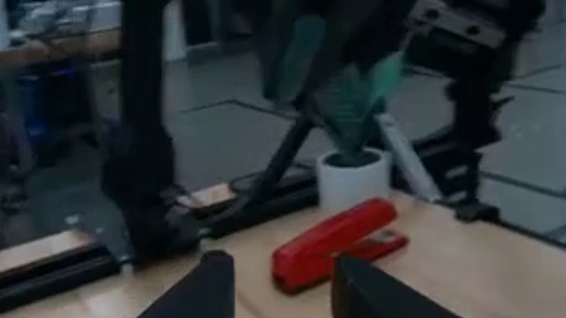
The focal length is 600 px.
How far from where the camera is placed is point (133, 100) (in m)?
0.637

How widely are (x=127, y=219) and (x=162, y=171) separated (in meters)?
0.078

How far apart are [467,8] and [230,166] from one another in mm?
3067

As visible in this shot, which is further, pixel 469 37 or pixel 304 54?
pixel 469 37

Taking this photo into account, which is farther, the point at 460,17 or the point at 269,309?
the point at 269,309

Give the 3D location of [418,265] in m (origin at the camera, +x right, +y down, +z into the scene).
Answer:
(0.151, 0.121, 0.679)

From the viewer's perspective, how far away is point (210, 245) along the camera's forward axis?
30.59 inches

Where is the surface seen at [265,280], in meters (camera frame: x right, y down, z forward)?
(-0.021, 0.139, 0.676)

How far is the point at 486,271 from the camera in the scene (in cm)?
65.7

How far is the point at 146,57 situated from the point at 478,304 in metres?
0.417

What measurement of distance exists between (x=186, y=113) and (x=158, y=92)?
13.311 ft

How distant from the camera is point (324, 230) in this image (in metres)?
0.672

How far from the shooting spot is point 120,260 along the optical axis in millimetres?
722

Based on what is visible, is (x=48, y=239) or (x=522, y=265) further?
(x=48, y=239)

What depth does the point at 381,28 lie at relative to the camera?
26.8 cm

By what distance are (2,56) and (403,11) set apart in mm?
2235

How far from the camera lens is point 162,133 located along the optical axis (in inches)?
26.86

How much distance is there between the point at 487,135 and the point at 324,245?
51.6cm

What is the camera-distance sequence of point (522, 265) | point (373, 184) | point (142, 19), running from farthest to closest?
point (373, 184), point (522, 265), point (142, 19)

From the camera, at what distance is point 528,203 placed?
2.849 m

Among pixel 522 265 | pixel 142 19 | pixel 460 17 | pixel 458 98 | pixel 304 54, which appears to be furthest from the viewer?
pixel 458 98

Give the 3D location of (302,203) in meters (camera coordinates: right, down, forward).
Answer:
(0.026, 0.064, 0.861)

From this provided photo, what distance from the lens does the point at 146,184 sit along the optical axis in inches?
27.73
